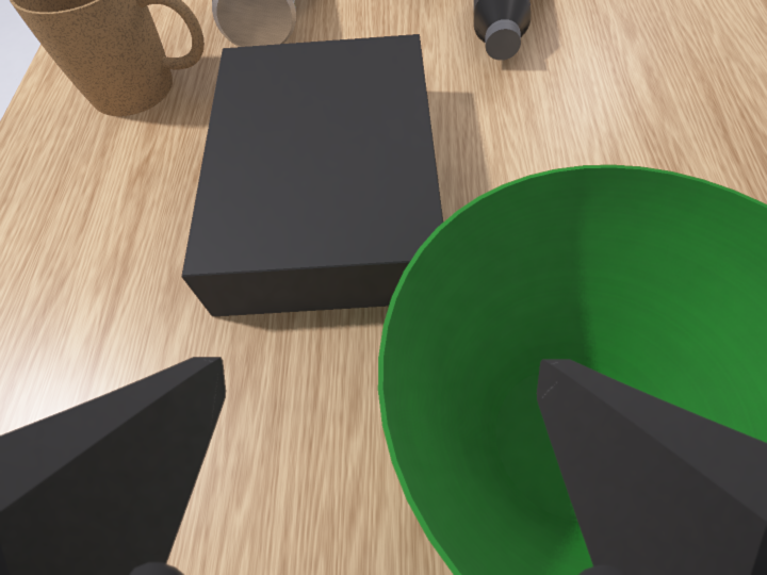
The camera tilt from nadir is 30°.
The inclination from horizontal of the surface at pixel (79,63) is 86°.
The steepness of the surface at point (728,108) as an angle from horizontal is 0°.
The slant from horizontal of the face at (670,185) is 75°.
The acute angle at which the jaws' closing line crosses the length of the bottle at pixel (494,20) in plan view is 85°.
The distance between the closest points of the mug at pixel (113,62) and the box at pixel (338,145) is 3.3 centimetres.
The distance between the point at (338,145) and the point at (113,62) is 21.2 centimetres.
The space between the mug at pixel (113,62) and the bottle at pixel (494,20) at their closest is 23.7 centimetres.
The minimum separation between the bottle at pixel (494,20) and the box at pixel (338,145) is 6.3 centimetres.
